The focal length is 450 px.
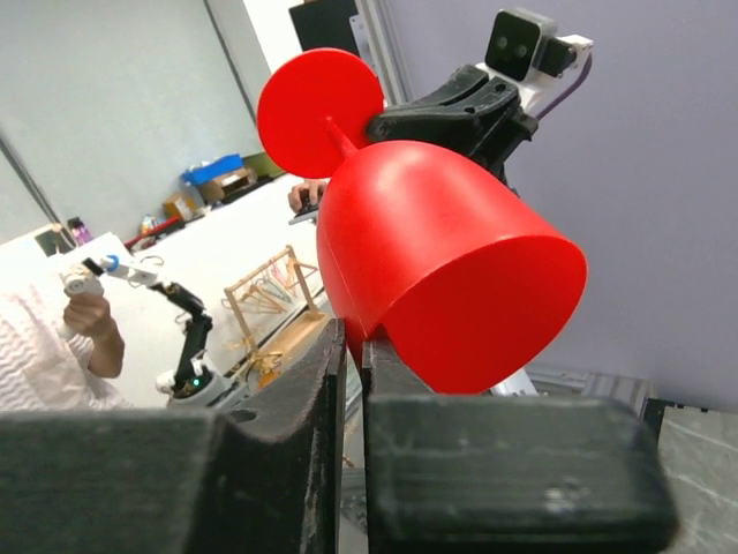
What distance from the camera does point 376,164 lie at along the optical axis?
16.2 centimetres

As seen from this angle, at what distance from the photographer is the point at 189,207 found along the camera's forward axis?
2.874 meters

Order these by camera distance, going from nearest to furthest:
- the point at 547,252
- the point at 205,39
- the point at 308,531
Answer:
the point at 308,531 → the point at 547,252 → the point at 205,39

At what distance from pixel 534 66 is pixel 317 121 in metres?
0.180

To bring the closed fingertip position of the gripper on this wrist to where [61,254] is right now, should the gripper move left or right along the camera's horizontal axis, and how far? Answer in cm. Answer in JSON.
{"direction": "left", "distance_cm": 162.0}

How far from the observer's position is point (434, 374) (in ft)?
0.503

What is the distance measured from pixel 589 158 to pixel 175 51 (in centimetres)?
299.4

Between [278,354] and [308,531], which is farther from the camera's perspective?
[278,354]

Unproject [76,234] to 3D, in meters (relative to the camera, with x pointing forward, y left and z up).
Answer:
(2.374, 1.592, 0.205)

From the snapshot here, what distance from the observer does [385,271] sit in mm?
128

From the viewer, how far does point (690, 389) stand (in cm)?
68.8

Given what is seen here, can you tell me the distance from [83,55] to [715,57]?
2.907m

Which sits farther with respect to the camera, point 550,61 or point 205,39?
point 205,39

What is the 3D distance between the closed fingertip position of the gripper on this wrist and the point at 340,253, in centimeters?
2.5

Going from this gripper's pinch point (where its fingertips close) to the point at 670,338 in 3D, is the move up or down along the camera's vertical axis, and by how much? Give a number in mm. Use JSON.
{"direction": "down", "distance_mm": 80}

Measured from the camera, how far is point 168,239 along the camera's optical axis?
2.511 metres

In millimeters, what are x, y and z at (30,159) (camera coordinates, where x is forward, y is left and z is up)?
(2242, 1737, 569)

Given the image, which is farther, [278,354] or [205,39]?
[205,39]

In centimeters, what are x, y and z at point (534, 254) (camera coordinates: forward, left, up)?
(13.1, -4.5, 0.6)

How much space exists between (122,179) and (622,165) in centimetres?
272.2

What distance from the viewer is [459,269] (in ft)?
0.408

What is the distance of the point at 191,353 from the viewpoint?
986mm

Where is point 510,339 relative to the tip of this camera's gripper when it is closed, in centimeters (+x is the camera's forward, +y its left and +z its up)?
(0.9, -5.0, -0.6)

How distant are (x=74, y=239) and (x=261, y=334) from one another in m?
1.134

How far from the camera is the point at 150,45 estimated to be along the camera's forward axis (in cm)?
270.8

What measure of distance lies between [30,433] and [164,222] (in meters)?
2.964

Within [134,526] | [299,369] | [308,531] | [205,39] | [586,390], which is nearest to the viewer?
[134,526]
